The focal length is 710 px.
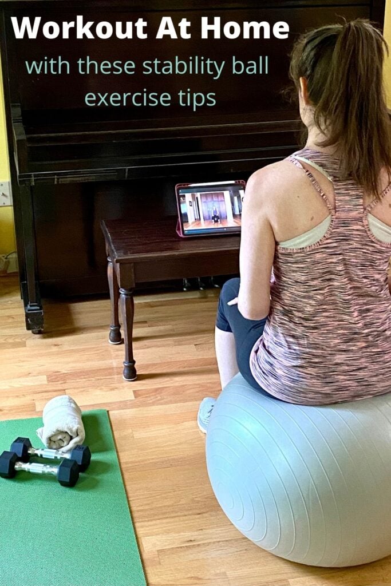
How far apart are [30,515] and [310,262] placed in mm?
967

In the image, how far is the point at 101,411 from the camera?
2.26 metres

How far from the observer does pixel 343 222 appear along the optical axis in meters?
1.44

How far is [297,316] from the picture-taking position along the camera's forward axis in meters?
1.53

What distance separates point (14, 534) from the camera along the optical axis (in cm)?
174

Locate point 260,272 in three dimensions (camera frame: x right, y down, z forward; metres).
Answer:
(0.14, -0.04, 1.50)

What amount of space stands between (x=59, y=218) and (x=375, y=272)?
171 centimetres

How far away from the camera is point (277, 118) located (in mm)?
2893

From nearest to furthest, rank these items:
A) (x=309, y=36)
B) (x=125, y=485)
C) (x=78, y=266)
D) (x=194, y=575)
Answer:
(x=309, y=36) → (x=194, y=575) → (x=125, y=485) → (x=78, y=266)

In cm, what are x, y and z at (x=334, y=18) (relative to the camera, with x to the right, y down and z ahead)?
(55, -110, 286)

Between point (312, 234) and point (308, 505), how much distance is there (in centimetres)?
57

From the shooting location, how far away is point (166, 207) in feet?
9.78

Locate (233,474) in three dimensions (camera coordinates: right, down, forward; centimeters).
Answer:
(9, 41, 163)

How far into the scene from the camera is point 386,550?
1.60 meters

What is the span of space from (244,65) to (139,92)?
1.44 feet

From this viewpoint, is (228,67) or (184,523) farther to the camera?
(228,67)

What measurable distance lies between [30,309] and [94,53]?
100 centimetres

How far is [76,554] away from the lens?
66.4 inches

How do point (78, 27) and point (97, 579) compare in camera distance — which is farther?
point (78, 27)

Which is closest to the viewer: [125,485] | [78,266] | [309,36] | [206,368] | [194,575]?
[309,36]

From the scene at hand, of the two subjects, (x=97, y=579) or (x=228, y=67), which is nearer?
(x=97, y=579)

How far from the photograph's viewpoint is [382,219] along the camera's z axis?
1.47 m

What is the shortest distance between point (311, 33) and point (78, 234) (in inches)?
68.5
